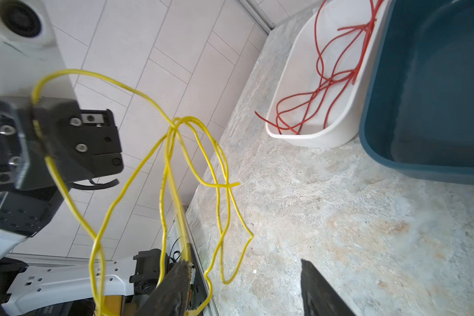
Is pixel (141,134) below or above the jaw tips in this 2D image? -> Pixel (141,134) appears above the jaw tips in the 2D image.
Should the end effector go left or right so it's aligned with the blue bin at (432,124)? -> Right, I think.
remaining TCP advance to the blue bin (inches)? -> Close to 5.4 in.
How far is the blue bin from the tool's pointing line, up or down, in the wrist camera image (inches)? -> A correction of 1.6 in up.
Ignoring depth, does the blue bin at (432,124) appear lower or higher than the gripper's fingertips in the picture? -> In the picture, the blue bin at (432,124) appears higher than the gripper's fingertips.
